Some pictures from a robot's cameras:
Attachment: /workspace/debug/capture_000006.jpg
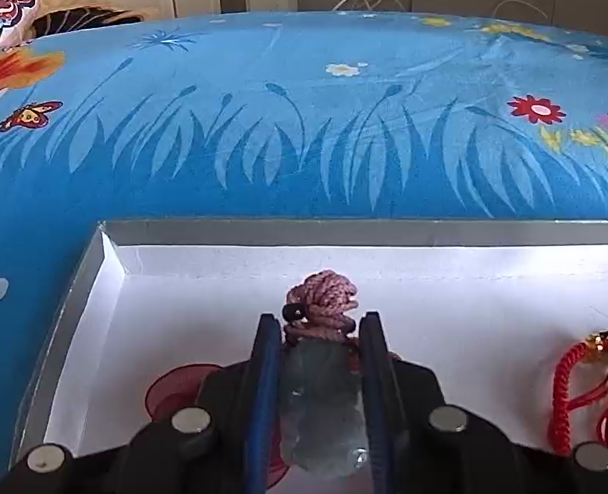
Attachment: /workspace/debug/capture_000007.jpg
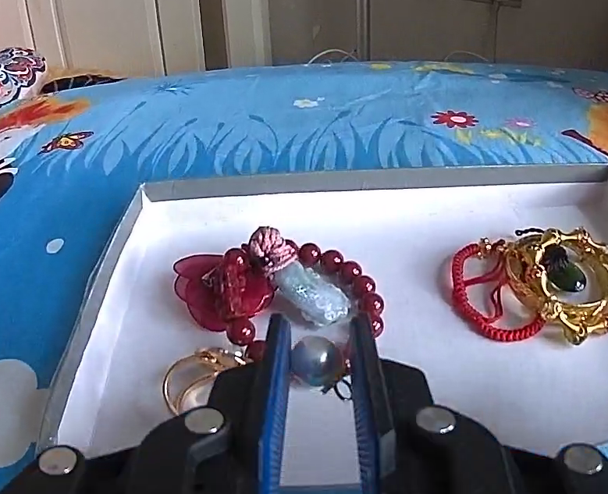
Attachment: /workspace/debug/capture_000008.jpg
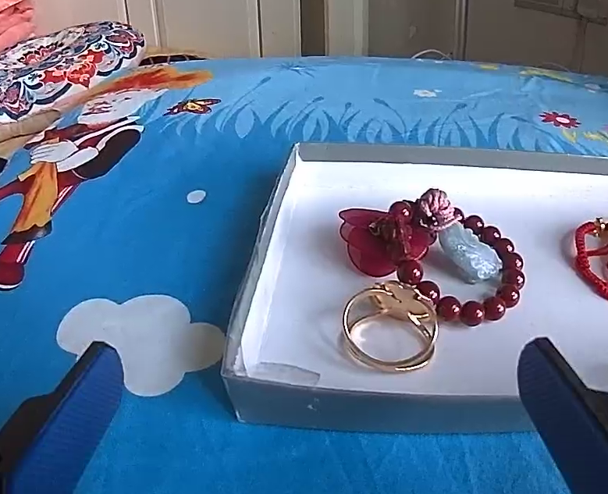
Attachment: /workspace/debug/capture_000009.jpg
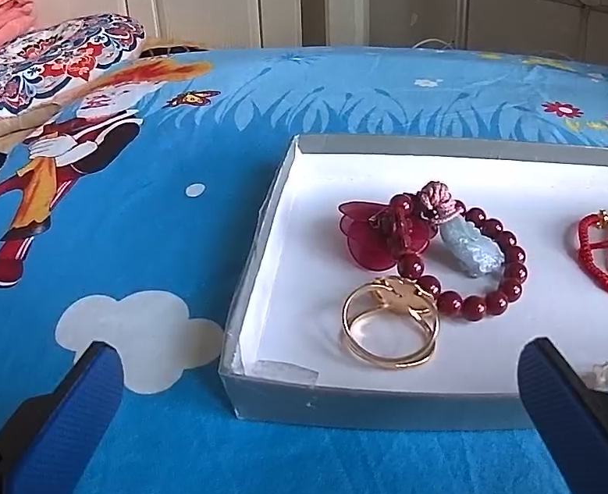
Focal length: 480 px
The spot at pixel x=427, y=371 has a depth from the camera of 7.5 inches.
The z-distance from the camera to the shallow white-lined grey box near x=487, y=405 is 5.9 inches.
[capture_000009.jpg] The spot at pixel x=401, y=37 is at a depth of 31.8 inches.
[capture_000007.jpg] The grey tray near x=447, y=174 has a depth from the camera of 10.3 inches.
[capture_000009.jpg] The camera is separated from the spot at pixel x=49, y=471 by 2.9 inches.
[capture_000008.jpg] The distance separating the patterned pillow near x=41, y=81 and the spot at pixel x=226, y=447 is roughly 24.4 inches.
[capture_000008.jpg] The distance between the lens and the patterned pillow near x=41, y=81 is 23.0 inches.
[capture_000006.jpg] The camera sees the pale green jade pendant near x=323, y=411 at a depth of 4.6 inches.
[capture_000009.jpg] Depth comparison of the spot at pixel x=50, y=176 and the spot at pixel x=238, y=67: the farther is the spot at pixel x=238, y=67.
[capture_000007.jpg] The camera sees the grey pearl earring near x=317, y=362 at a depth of 4.8 inches.
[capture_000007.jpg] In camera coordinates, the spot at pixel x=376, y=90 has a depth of 16.7 inches.
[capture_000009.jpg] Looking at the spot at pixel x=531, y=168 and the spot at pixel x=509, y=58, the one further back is the spot at pixel x=509, y=58.
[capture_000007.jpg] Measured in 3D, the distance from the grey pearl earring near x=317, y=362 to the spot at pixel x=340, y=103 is 12.7 inches.
